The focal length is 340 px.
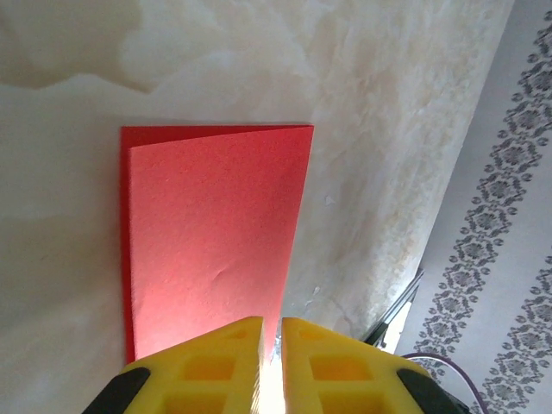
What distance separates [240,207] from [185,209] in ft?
0.093

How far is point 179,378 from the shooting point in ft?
0.215

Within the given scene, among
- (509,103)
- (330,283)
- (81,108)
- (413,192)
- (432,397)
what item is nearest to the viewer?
(432,397)

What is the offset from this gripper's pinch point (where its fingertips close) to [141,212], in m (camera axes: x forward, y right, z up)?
(0.006, -0.038, 0.033)

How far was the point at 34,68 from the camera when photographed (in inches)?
2.71

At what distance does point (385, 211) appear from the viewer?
313 mm

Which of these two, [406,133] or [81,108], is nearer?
[81,108]

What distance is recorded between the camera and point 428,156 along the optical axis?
1.235 feet

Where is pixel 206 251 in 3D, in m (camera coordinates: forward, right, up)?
(0.129, -0.024, -0.016)

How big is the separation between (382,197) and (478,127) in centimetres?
41.3

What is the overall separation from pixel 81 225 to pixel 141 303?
36 millimetres

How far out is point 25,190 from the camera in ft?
0.247

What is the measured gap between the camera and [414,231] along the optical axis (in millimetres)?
462

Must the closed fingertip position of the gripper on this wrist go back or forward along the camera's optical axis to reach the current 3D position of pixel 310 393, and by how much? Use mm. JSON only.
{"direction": "back", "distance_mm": 37}

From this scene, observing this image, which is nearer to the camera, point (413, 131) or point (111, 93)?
point (111, 93)

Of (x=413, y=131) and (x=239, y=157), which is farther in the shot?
(x=413, y=131)

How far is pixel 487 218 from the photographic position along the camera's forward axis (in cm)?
59.5

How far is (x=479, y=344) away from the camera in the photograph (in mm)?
637

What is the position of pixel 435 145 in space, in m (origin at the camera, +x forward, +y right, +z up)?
(0.385, 0.188, 0.074)

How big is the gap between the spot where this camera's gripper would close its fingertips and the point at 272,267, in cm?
8.2

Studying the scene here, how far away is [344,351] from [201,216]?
0.068 meters

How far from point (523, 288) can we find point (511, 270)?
0.115ft

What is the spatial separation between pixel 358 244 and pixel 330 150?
0.397 ft

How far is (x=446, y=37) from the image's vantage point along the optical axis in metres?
0.282

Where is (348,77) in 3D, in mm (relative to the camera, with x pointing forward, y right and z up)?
(173, 40, 68)

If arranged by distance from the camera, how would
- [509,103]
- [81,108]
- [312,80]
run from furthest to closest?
[509,103] > [312,80] > [81,108]

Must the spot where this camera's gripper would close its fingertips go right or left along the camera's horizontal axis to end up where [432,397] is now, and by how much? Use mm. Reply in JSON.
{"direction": "right", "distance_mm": 26}
